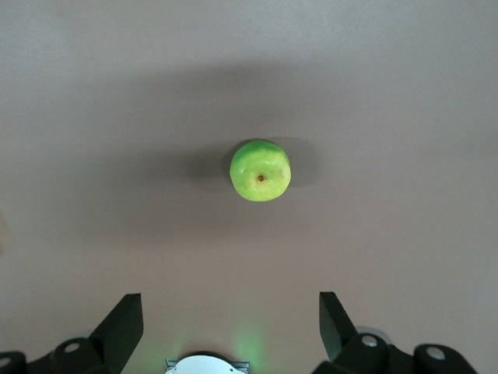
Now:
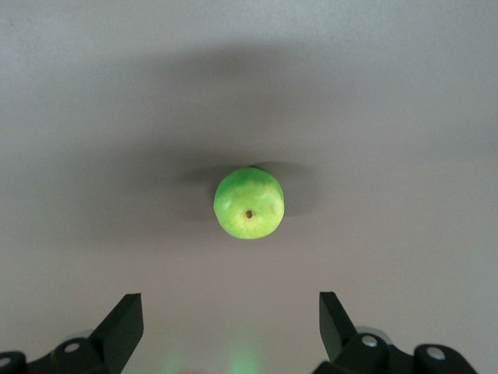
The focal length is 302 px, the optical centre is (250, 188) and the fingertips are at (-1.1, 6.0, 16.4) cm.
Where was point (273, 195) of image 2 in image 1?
[282, 161]
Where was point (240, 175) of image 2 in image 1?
[253, 145]
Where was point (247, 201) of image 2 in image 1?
[259, 166]
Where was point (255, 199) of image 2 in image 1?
[267, 164]
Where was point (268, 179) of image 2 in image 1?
[278, 148]
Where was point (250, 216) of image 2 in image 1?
[262, 180]
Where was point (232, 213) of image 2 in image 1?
[246, 176]
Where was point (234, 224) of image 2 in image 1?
[248, 187]
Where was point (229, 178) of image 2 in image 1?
[244, 147]
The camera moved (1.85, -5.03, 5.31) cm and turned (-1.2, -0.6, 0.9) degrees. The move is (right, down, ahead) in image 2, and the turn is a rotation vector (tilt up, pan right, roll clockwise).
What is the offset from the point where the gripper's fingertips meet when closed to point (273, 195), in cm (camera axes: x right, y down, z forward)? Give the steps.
Match in image 1: (282, 161)
Lens distortion: small
Corrected for the turn = (282, 161) rotated by (1.2, 0.6, -0.9) degrees = (285, 154)
Shift in y = 154 - 195 = -41 px
Pixels from centre = 154 - 188 = -34 px
Depth = (focal length * move down - pixels from centre * move ahead) / shift = (302 * (-5.03) - (-34) * 5.31) / (-41) = (-1519.06 - (-180.54)) / (-41) = -1338.52 / (-41) = 32.6 cm
Right of the camera = (x - centre x) * depth / focal length = (273 - 250) * 32.6 / 302 = 2.5 cm
Down from the camera = (y - centre y) * depth / focal length = (195 - 188) * 32.6 / 302 = 0.8 cm
From the fingertips = (right, down, depth) - fingertips = (2.5, 0.8, 32.6) - (-1.1, 6.0, 16.4) = (3.6, -5.2, 16.2) cm
If I closed now, would that point be between the fingertips? no
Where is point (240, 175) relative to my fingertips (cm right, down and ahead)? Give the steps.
Match in image 1: (253, 145)
Lens distortion: small
Corrected for the turn = (253, 145) rotated by (1.2, 0.6, -0.9) degrees = (255, 138)
Shift in y = 138 - 175 = -37 px
Pixels from centre = 138 - 188 = -50 px
Depth = (focal length * move down - pixels from centre * move ahead) / shift = (302 * (-5.03) - (-50) * 5.31) / (-37) = (-1519.06 - (-265.5)) / (-37) = -1253.56 / (-37) = 33.9 cm
Right of the camera = (x - centre x) * depth / focal length = (240 - 250) * 33.9 / 302 = -1.1 cm
Down from the camera = (y - centre y) * depth / focal length = (175 - 188) * 33.9 / 302 = -1.5 cm
From the fingertips = (right, down, depth) - fingertips = (-1.1, -1.5, 33.9) - (-1.1, 6.0, 16.4) = (0.0, -7.5, 17.5) cm
If I closed now, would that point be between the fingertips? no
